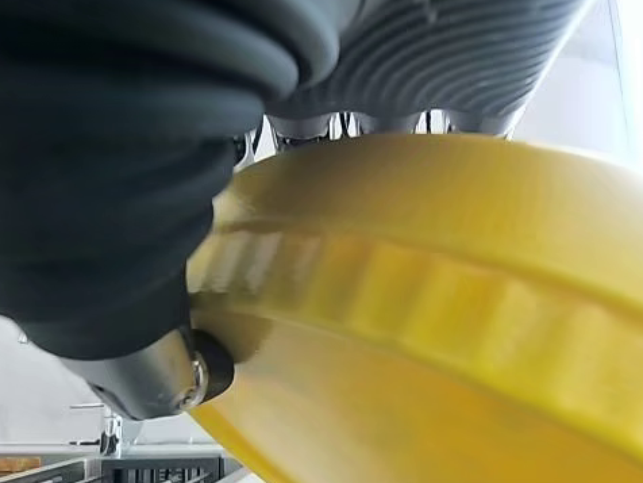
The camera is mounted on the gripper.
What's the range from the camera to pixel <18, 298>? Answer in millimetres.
Approx. 62 millimetres.
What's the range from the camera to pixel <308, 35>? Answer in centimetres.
Approx. 6.6 centimetres.
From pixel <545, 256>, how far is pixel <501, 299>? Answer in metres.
Approx. 0.009 metres.
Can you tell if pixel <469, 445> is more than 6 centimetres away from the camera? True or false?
True.
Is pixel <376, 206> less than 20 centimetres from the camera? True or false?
True.
